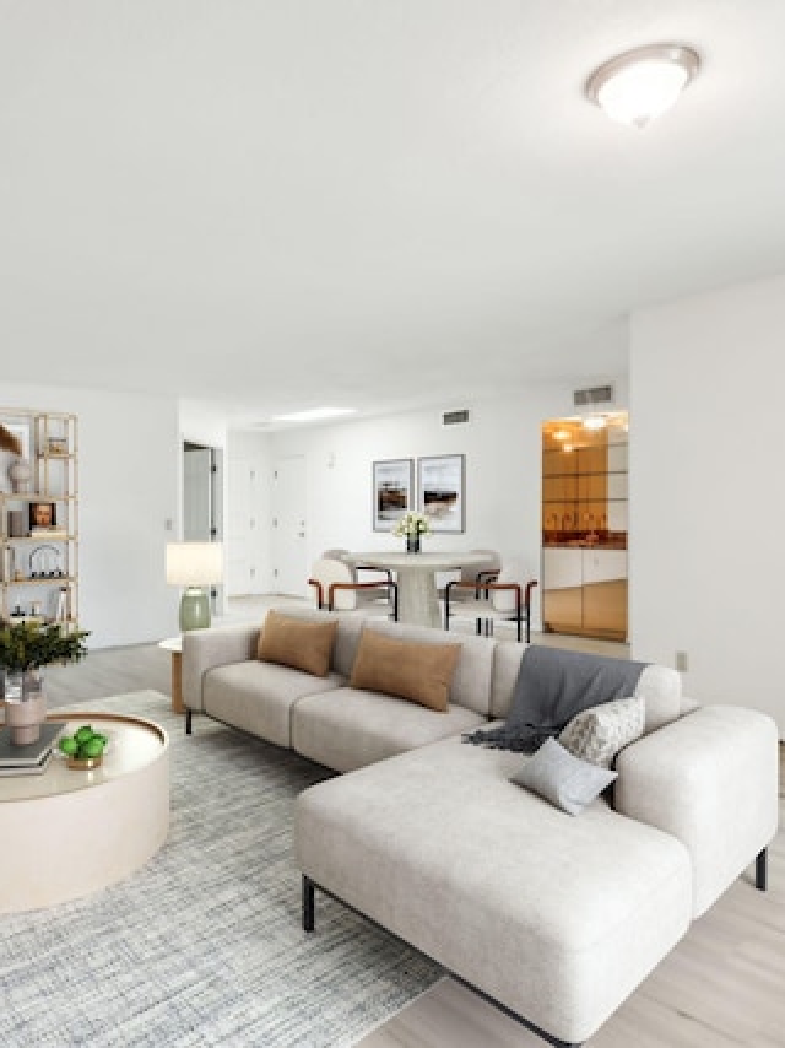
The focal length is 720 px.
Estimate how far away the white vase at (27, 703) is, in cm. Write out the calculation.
Opposite edges: (24, 671), (26, 745)
Actual size ≈ 28.7 cm
Size in the image = √((26 − 24)² + (745 − 671)²) = 74 px
Distance from the camera = focal length × actual size ÷ size in the image = 720 × 28.7 ÷ 74 = 279.2 cm
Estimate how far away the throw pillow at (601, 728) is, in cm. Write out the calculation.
Opposite edges: (637, 696), (577, 758)
Actual size ≈ 26.8 cm
Size in the image = √((637 − 577)² + (758 − 696)²) = 86 px
Distance from the camera = focal length × actual size ÷ size in the image = 720 × 26.8 ÷ 86 = 224.4 cm
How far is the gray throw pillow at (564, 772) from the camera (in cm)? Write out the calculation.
Opposite edges: (526, 758), (599, 798)
Actual size ≈ 24.3 cm
Size in the image = √((599 − 526)² + (798 − 758)²) = 83 px
Distance from the camera = focal length × actual size ÷ size in the image = 720 × 24.3 ÷ 83 = 210.8 cm
